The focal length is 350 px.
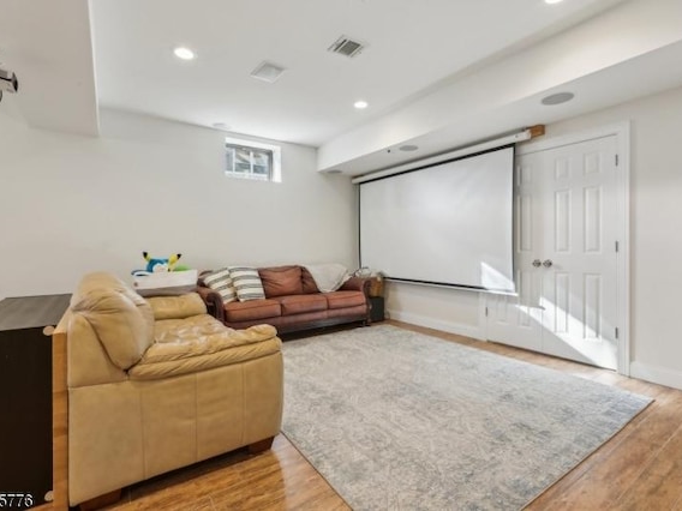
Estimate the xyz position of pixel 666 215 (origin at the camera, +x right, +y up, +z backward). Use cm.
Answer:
(268, 33, -277)

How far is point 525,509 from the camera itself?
150 centimetres

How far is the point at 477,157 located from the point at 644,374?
8.76ft

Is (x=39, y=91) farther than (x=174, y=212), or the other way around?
(x=174, y=212)

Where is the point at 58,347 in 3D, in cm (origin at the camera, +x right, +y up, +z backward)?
(-121, -39, -153)

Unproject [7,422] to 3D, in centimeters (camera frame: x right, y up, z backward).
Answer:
(-143, -72, -154)

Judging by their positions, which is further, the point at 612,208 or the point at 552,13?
the point at 612,208

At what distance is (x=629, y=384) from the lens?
9.21ft

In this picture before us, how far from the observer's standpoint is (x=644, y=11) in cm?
217

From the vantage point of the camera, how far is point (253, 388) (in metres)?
1.86

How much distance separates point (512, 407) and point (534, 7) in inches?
108

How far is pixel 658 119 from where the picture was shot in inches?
110

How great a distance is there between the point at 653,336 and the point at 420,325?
2.64m

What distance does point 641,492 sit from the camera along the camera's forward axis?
1574 millimetres

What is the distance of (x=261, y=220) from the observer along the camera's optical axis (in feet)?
16.8

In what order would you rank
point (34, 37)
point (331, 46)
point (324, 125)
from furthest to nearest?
point (324, 125)
point (331, 46)
point (34, 37)

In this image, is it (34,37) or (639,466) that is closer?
(639,466)

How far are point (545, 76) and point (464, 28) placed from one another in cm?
77

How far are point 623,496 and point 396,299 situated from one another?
4006mm

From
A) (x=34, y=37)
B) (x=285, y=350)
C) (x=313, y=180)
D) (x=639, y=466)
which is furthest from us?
(x=313, y=180)

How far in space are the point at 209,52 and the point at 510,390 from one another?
12.0 ft

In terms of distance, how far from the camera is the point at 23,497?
157 cm

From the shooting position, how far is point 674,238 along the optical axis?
2735 mm
